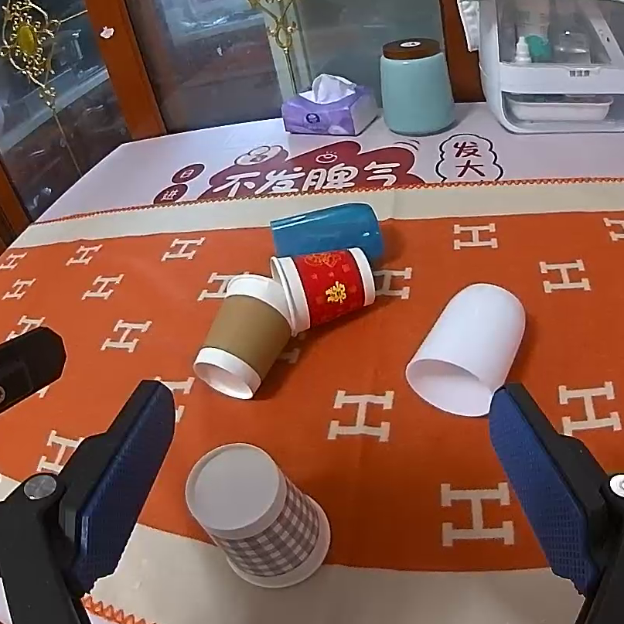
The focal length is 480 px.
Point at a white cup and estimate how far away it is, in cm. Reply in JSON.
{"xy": [467, 352], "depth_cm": 30.6}
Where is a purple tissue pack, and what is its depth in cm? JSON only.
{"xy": [347, 115], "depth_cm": 73.7}
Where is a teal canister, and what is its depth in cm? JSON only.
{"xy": [416, 87], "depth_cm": 66.7}
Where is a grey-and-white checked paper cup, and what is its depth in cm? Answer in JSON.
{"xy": [270, 530], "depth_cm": 21.8}
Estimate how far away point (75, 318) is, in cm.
50.9
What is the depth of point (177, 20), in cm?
82.7
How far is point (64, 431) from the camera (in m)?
0.376
